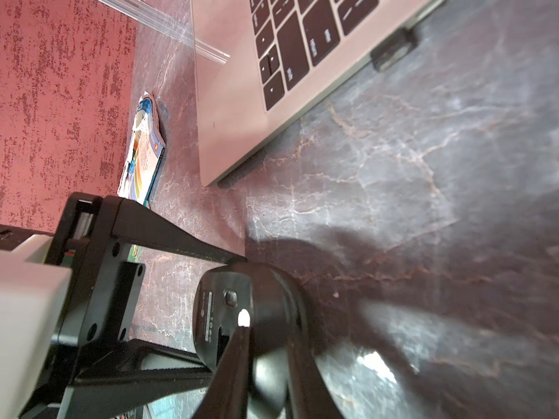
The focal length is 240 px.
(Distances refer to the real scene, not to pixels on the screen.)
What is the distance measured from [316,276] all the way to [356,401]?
5.0 cm

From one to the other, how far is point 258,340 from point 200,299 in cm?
7.2

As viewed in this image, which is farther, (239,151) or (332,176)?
(239,151)

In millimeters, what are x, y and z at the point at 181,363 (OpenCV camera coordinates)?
(-63, 91, 147)

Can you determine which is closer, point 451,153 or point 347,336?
point 451,153

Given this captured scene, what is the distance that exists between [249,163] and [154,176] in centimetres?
24.7

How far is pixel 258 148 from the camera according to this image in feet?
0.504

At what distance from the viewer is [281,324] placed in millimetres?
93

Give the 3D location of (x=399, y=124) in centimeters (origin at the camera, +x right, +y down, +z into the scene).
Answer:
(4.7, -3.2, 9.7)

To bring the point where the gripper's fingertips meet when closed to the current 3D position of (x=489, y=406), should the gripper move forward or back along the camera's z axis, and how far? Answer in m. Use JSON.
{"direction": "back", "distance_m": 0.021}

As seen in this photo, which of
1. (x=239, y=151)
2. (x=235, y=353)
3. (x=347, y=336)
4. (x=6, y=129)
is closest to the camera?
(x=235, y=353)

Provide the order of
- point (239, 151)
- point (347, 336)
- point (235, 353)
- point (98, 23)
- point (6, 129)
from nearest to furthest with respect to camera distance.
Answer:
point (235, 353), point (347, 336), point (239, 151), point (6, 129), point (98, 23)

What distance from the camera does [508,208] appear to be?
7.3cm

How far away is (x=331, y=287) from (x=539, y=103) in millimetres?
91

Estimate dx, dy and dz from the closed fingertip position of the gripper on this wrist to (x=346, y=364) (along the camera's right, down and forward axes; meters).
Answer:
(0.035, 0.015, 0.012)

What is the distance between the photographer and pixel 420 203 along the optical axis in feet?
0.295

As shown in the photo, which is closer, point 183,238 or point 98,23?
point 183,238

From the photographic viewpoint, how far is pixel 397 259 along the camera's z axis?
0.311ft

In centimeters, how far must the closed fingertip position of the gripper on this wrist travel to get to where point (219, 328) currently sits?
4.4

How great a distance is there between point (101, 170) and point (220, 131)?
0.585m

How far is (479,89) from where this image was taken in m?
0.079

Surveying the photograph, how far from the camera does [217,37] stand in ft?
0.663

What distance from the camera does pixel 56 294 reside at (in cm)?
6.0

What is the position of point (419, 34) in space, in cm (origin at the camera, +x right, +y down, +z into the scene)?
(5.3, -6.3, 9.2)

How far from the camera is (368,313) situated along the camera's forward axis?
0.102 m

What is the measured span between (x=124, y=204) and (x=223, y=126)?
0.092 metres

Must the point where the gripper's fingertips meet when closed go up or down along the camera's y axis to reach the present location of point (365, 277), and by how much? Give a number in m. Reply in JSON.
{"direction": "up", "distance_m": 0.022}
